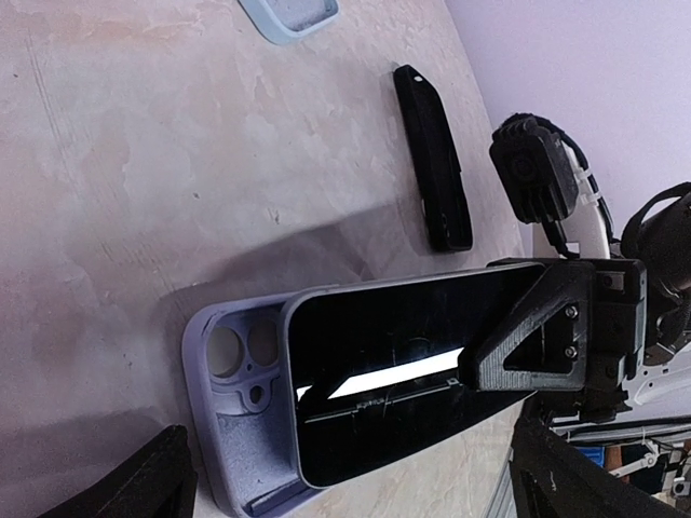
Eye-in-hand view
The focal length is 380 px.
Are the camera and pixel x=600, y=457 separated by more than 500 millimeters? Answer yes or no. Answer: Yes
Pixel x=564, y=250 or pixel x=102, y=308: which one is farther away from the camera? Answer: pixel x=564, y=250
Less than 300 millimeters between the lens and pixel x=255, y=176? Answer yes or no. Answer: Yes
